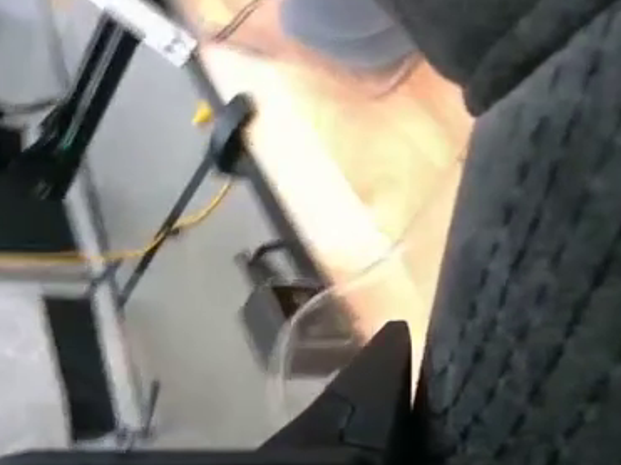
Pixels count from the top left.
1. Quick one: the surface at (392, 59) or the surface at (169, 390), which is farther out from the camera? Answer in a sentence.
It's the surface at (169, 390).
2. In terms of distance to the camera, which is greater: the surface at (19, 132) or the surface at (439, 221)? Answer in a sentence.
The farther one is the surface at (19, 132).
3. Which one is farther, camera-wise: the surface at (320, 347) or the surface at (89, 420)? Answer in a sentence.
I'd go with the surface at (89, 420).
